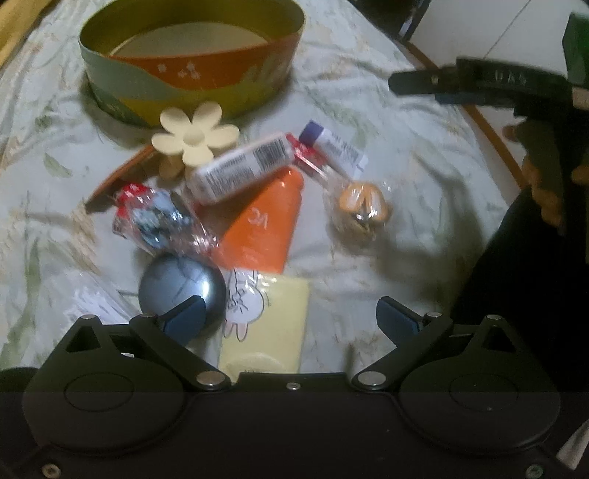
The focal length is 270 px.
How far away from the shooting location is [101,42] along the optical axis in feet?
0.79

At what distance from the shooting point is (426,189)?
0.30m

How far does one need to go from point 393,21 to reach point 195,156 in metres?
2.92

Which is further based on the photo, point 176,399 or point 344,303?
point 344,303

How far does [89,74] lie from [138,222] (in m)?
0.21

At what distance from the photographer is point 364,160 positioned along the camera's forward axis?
0.29m

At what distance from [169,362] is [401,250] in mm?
237

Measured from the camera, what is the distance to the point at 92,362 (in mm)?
54

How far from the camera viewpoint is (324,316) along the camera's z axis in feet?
0.69

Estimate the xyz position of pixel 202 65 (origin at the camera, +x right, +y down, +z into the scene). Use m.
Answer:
(-0.081, -0.146, 0.199)

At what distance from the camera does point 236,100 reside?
25.9 centimetres

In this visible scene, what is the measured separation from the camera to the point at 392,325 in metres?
0.12

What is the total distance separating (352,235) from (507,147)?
2.07 metres

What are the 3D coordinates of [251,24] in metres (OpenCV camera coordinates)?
(-0.072, -0.345, 0.356)

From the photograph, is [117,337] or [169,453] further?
[117,337]

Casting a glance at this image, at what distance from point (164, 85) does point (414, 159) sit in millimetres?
295

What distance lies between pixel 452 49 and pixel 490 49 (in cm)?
37.1

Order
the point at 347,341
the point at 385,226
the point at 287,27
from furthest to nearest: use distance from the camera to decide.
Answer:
the point at 287,27 > the point at 385,226 > the point at 347,341

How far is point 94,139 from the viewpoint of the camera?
0.729ft

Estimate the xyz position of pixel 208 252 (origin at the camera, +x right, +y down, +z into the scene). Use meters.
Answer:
(-0.060, 0.014, 0.185)

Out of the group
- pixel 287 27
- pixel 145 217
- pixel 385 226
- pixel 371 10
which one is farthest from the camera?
pixel 371 10

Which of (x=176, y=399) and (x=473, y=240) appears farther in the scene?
(x=473, y=240)

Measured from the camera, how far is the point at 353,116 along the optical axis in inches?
12.83
